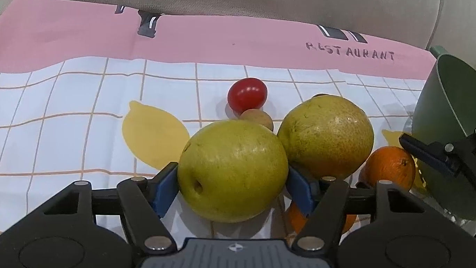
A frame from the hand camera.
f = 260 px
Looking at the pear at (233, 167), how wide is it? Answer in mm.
About 54 mm across.
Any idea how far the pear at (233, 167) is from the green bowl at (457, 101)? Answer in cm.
Looks like 32.6 cm.
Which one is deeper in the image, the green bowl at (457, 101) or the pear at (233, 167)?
Probably the green bowl.
